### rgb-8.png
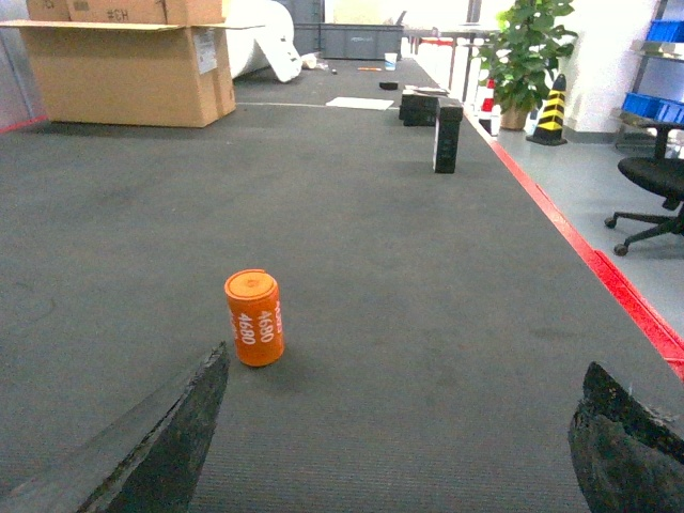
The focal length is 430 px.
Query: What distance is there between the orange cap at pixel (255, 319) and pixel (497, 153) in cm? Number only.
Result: 84.5
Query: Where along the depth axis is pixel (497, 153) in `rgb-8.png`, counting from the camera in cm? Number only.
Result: 102.2
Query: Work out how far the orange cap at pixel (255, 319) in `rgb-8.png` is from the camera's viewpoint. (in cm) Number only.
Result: 36.7
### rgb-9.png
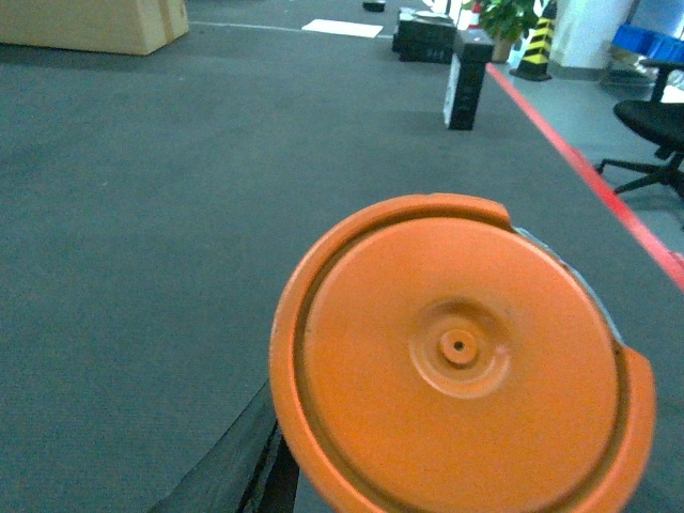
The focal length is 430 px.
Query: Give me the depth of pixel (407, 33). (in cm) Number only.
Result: 98.6
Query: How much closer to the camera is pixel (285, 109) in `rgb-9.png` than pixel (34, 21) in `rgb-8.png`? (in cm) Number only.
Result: 27.5
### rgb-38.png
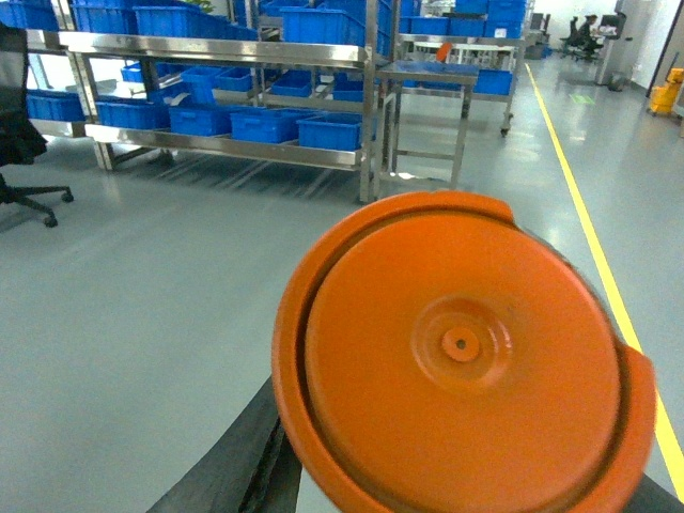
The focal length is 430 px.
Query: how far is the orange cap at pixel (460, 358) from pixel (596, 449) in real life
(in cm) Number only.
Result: 2.5
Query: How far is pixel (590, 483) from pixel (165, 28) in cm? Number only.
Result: 282.4
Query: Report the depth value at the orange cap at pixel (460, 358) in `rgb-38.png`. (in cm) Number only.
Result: 7.2
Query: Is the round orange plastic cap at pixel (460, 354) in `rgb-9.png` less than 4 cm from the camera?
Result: No
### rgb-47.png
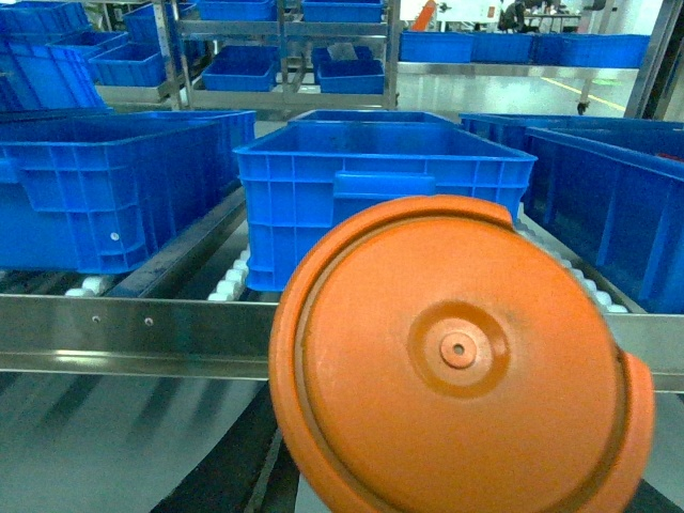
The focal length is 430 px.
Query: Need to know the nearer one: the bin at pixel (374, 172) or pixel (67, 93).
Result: bin at pixel (374, 172)
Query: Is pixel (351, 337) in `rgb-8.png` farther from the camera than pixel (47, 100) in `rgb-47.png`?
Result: No
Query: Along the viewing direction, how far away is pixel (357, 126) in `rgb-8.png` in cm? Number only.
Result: 122.2
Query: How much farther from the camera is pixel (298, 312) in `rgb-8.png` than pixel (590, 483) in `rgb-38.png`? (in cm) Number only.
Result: 40.4
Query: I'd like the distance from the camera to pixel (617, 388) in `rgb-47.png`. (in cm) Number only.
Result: 6.8
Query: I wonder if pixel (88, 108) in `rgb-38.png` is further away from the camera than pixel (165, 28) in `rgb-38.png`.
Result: Yes
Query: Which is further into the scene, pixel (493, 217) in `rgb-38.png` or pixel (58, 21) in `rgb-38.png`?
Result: pixel (58, 21) in `rgb-38.png`
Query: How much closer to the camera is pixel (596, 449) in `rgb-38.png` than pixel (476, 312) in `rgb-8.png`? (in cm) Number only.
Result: 41.4
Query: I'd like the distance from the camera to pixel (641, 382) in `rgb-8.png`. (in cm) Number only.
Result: 39.7
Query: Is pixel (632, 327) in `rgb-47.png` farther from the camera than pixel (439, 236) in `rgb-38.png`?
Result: Yes
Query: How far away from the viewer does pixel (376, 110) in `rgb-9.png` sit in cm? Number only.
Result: 76.5
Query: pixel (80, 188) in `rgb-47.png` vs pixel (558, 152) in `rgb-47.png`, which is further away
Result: pixel (558, 152) in `rgb-47.png`
